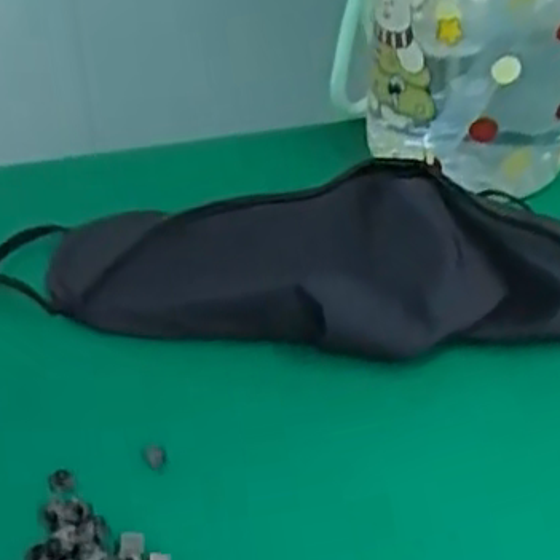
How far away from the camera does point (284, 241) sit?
309 mm

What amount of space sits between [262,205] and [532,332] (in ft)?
0.316

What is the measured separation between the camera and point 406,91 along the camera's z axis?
0.352 m

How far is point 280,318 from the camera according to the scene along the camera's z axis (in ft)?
0.976

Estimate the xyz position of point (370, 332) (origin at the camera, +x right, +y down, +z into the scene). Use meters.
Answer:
(0.029, 0.017, 0.297)

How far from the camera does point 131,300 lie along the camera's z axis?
30.5 cm

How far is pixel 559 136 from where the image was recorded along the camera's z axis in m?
0.371

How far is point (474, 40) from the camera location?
0.355 meters

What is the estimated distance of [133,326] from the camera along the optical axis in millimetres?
307

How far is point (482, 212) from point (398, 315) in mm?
42

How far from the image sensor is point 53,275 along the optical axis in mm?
323

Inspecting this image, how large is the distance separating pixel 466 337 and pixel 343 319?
39mm

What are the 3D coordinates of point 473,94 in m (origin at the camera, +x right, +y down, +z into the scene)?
(0.077, -0.072, 0.386)

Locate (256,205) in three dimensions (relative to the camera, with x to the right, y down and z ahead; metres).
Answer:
(-0.008, -0.024, 0.317)

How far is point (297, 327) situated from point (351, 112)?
15.9cm

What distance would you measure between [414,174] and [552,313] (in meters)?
0.066

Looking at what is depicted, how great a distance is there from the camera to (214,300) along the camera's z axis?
0.302 meters
